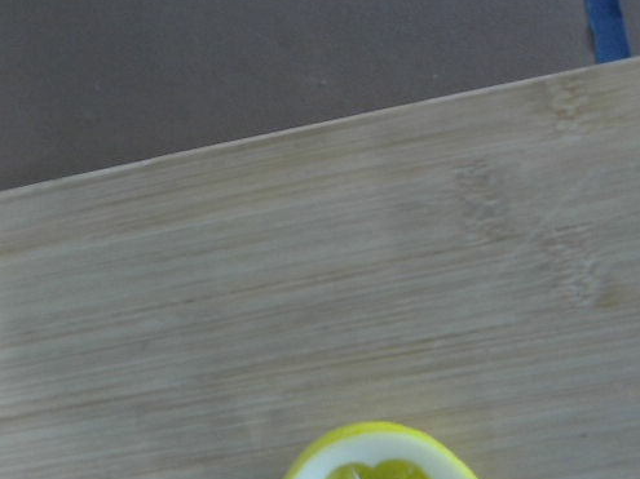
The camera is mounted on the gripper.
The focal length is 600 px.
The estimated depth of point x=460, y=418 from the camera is 170 millimetres.
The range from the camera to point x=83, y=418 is 180 millimetres.
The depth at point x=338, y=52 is 189 millimetres.
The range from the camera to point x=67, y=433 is 181 millimetres.
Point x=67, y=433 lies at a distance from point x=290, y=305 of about 76 millimetres.
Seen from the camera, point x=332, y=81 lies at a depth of 190 millimetres.
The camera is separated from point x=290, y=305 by 175 millimetres.
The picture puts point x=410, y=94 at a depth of 187 millimetres.
